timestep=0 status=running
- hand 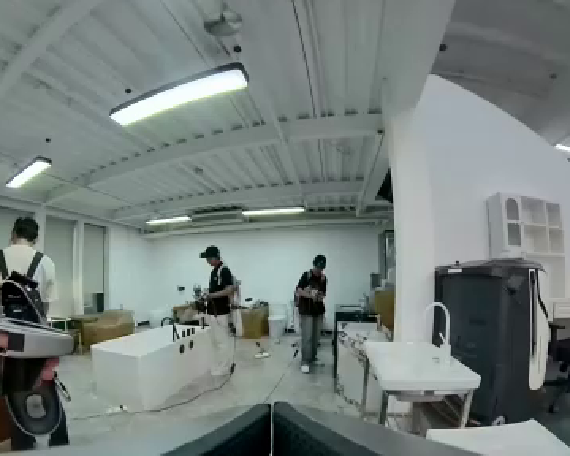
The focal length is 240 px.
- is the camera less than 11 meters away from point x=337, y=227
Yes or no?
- Yes.
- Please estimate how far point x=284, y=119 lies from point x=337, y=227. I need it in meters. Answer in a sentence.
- My estimate is 3.1 meters.
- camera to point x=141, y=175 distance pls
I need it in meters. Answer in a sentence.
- I'd estimate 3.5 meters.
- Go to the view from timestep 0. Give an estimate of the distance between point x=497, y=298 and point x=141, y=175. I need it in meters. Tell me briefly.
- approx 4.4 meters
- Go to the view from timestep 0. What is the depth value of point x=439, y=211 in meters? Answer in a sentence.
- I'd estimate 2.5 meters.
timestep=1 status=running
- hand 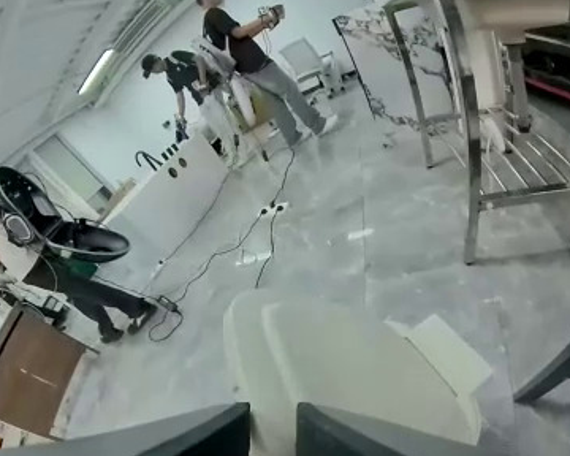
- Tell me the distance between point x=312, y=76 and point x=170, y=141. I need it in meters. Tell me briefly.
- Close to 3.7 meters.
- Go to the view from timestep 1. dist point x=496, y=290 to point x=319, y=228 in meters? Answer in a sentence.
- I'd say 0.8 meters.
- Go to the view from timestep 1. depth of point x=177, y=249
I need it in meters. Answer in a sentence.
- It's roughly 1.9 meters from the lens.
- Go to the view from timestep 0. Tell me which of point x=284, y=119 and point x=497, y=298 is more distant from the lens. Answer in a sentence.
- Point x=284, y=119 sits farther back.
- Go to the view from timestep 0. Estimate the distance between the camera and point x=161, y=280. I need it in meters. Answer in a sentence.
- That's 5.2 meters.
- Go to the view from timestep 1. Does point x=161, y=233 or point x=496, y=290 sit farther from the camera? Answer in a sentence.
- Point x=161, y=233 is farther.
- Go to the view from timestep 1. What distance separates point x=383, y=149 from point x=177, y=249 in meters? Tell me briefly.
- Straight line: 1.7 meters.
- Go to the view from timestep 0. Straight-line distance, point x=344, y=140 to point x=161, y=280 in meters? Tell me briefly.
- 4.8 meters
